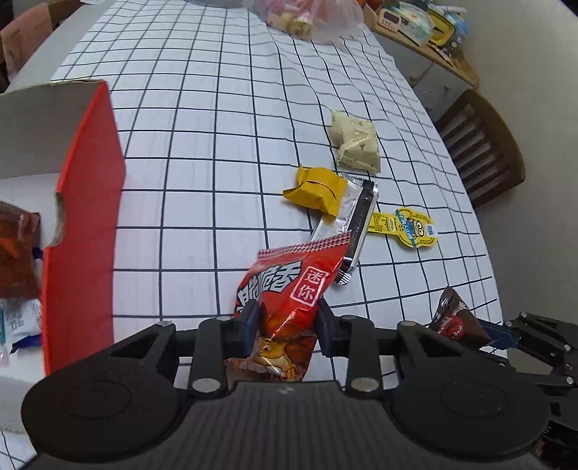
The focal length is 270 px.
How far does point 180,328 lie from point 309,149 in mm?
237

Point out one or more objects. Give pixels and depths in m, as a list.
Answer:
- red snack bag (289, 300): 0.129 m

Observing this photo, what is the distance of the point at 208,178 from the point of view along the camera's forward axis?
9.81 inches

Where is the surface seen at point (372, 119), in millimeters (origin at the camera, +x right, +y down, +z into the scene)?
(136, -190, 377)

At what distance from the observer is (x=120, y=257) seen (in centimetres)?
19.4

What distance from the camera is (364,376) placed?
6.3 cm

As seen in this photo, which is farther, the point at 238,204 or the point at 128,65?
the point at 128,65

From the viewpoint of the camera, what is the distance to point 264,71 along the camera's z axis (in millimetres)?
344

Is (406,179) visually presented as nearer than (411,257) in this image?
No

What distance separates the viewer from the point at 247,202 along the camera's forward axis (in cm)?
25.3

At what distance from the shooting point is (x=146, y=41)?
0.994ft

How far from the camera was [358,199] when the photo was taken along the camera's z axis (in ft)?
0.88

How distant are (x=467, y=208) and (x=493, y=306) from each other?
0.564 feet

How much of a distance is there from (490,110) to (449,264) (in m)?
0.88

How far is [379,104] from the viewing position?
0.41 m

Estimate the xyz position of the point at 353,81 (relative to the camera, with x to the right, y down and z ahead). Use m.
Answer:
(0.120, -0.284, 0.411)

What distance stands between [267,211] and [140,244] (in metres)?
0.12

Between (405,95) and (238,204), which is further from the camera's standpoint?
(405,95)
